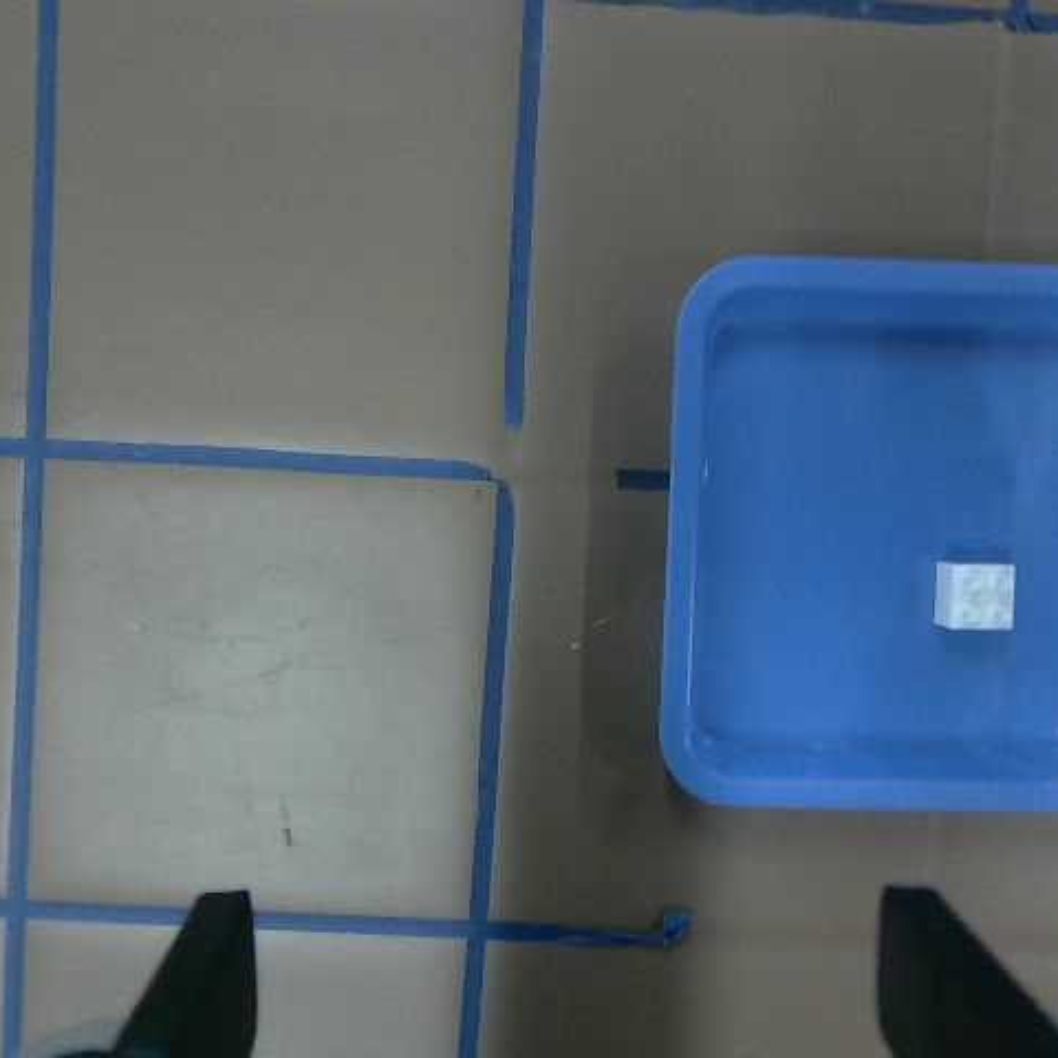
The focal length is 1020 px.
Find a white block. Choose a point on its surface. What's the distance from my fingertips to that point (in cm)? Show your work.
Where the fingertips would meet: at (572, 900), depth ~ 16.0 cm
White block: at (975, 596), depth ~ 51.8 cm
Ahead = object depth - fingertip depth = 51.8 - 16.0 = 35.8 cm
Right of the fingertips ~ 23.2 cm
Down from the fingertips ~ -2.6 cm
Total distance = sqrt(ahead**2 + right**2 + down**2) = sqrt(35.8**2 + 23.2**2 + (-2.6)**2) = 42.7 cm
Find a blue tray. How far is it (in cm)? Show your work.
Location: (887, 419)
Edges: (925, 806), (937, 264)
Span in the image = sqrt((937 - 925)**2 + (806 - 264)**2) = 542 px
Physical span ~ 26.9 cm
Distance = focal length * physical span / span in the image = 1020 * 26.9 / 542 = 50.6 cm
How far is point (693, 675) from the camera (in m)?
0.54
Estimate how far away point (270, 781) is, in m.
0.54
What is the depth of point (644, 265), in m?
0.53
